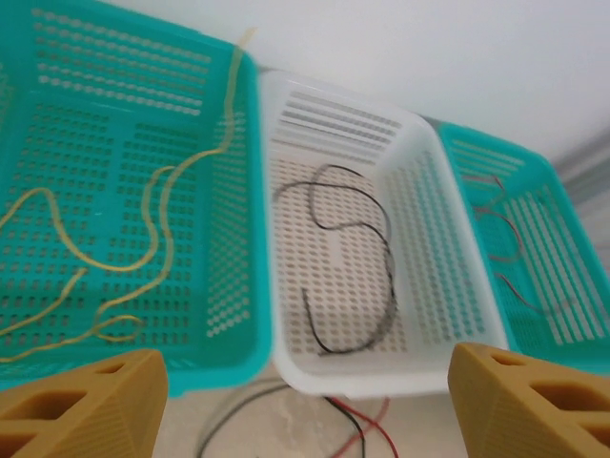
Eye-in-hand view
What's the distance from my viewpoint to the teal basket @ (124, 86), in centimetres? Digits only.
41.6
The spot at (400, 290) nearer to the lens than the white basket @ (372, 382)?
No.
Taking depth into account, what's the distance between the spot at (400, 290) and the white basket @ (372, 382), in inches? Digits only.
8.0
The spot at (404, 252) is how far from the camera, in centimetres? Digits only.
50.0
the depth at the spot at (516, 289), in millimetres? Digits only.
596
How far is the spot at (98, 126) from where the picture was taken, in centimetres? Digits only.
40.8
